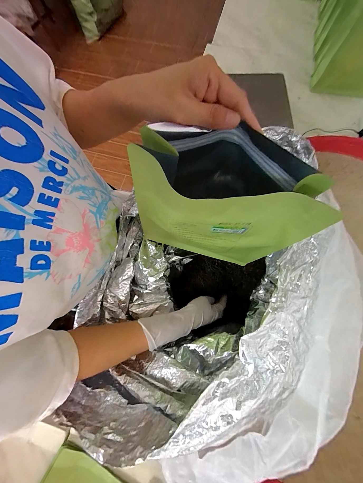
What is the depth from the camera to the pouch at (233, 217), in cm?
26.9
